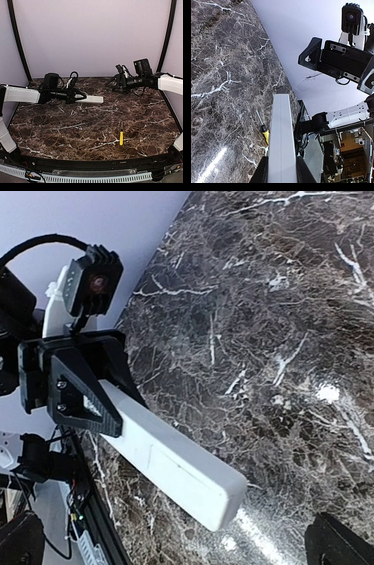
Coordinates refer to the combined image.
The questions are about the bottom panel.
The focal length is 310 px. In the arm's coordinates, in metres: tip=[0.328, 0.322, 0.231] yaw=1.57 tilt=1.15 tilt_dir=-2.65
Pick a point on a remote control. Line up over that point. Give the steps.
Remote control: at (166, 462)
Spot straight below the gripper: (359, 513)
Gap right in the image ~ -0.061 m
Gap up in the image ~ 0.042 m
Image right, in the arm's axes = (cos(yaw), sin(yaw)) = (cos(1.57), sin(1.57)) = (0.001, 1.000)
Image up, in the arm's axes = (-sin(yaw), cos(yaw)) = (-1.000, 0.001)
Move = gap right * image right + gap up * image up = -0.061 * (0.001, 1.000) + 0.042 * (-1.000, 0.001) = (-0.042, -0.061) m
Goal = tip + move = (0.328, 0.322) + (-0.042, -0.061) = (0.286, 0.261) m
Length of the move = sqrt((-0.042)**2 + (-0.061)**2) = 0.074 m
Lined up before the move (within 0.02 m)? 0.074 >= 0.02, so no
